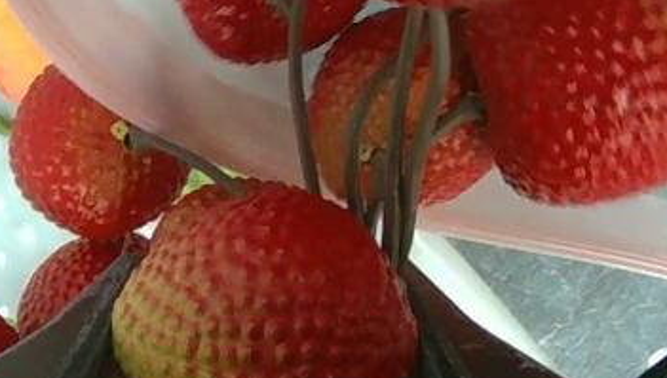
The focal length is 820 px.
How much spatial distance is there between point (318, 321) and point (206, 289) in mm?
14

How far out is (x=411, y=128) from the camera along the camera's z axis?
0.425ft

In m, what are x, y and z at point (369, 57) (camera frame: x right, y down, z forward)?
(0.006, -0.021, 0.132)

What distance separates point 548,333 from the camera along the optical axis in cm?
33.8

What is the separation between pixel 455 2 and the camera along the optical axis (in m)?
0.098

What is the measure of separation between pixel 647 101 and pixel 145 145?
0.274 feet

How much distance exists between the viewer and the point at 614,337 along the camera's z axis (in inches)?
13.27

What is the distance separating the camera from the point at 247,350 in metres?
0.094

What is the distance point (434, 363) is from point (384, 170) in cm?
3.7

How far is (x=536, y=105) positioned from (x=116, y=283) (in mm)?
65

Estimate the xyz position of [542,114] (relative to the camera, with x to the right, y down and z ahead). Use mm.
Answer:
(29, -10, 116)

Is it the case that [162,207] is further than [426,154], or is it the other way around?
[162,207]

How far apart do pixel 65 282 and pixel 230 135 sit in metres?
0.044

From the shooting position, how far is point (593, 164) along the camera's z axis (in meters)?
0.116

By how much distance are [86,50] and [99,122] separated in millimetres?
13

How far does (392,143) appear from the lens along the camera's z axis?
125 mm

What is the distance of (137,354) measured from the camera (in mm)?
98

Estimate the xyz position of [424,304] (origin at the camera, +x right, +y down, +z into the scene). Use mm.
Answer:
(12, 16, 117)

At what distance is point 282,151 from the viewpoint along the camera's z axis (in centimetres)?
15.1
